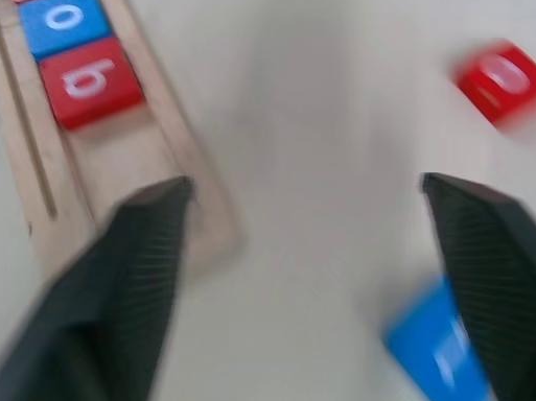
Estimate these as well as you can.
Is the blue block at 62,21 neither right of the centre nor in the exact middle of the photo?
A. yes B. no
A
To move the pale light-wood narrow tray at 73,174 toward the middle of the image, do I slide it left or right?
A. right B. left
A
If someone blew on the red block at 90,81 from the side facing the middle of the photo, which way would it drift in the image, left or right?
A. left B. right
A
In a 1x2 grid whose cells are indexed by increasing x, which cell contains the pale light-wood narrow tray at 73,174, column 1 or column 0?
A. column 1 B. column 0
B
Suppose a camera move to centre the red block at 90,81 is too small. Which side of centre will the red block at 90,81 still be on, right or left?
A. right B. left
B
